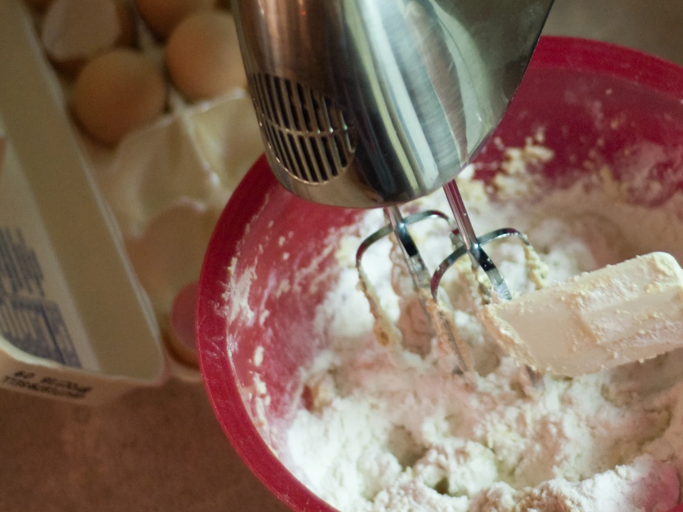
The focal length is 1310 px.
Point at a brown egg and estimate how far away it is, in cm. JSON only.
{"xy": [118, 94], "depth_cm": 63.6}
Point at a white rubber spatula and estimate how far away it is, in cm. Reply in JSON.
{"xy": [626, 311], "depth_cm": 46.5}
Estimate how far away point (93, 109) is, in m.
0.640
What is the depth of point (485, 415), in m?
0.521
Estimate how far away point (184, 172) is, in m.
0.635
